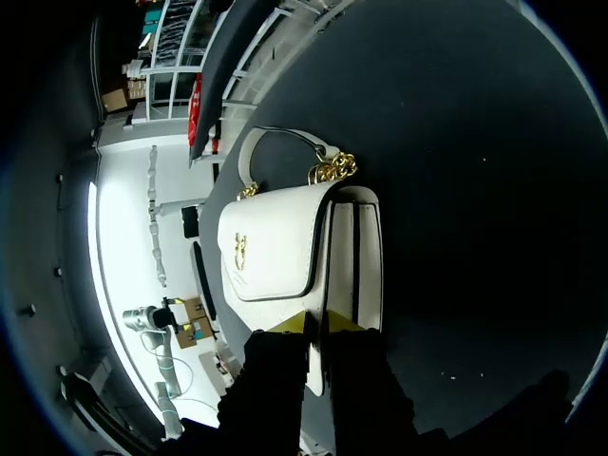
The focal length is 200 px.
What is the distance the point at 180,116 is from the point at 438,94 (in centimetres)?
412.3

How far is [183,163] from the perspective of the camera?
2842mm

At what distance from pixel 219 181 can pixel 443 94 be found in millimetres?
476

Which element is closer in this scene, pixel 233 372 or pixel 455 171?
pixel 455 171

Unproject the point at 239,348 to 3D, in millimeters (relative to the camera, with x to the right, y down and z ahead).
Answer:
(-272, 410, 611)

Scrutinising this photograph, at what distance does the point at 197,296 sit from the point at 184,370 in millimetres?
1379

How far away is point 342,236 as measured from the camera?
0.384 feet

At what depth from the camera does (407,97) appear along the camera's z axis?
9.1 centimetres

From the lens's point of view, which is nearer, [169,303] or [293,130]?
[293,130]

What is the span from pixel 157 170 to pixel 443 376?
3866 mm

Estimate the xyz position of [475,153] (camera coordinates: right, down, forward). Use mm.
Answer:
(80, -41, 70)

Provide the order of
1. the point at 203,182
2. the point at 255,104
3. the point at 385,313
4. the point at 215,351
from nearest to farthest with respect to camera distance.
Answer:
1. the point at 385,313
2. the point at 255,104
3. the point at 215,351
4. the point at 203,182

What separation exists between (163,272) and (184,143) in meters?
2.442

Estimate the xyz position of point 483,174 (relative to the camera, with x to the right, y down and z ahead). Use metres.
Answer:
(0.082, -0.030, 0.069)

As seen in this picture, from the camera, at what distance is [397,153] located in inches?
4.18

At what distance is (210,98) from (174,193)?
9.187ft

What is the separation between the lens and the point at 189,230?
1694 mm

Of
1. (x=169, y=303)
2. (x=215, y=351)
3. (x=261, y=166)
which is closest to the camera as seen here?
(x=261, y=166)

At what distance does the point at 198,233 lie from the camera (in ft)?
5.816

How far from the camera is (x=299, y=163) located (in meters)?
0.182

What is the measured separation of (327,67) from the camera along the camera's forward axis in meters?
0.132

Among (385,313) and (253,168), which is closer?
(385,313)

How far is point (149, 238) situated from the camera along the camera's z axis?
2.296 metres
